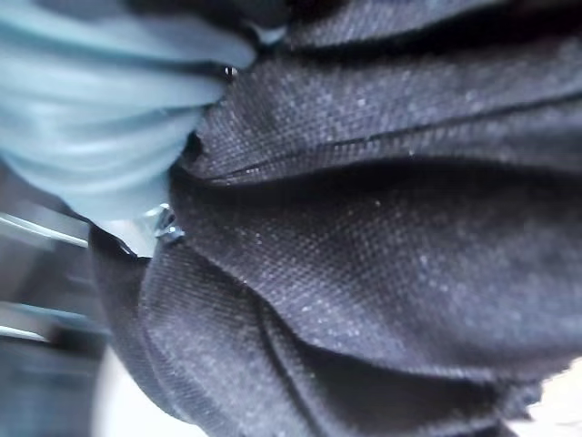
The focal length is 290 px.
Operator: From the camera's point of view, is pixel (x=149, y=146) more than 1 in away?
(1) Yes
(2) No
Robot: 1
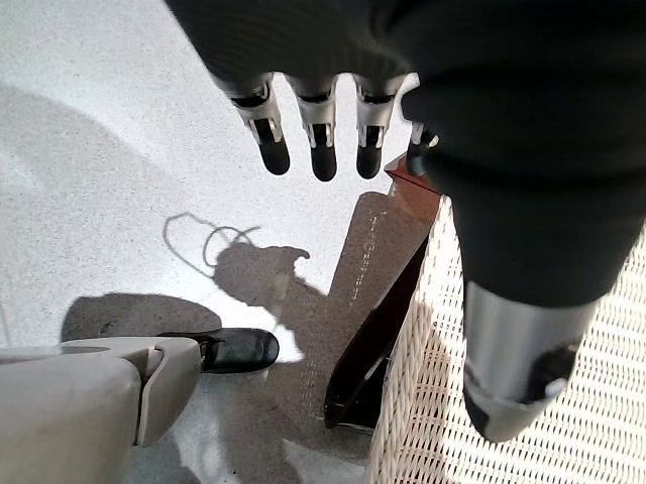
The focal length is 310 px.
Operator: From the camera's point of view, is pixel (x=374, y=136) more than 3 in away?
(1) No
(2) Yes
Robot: 2
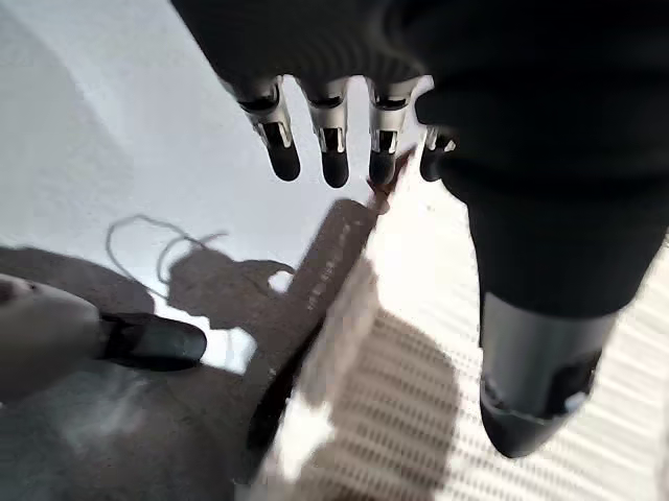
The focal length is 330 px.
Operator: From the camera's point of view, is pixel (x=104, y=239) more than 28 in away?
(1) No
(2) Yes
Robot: 1
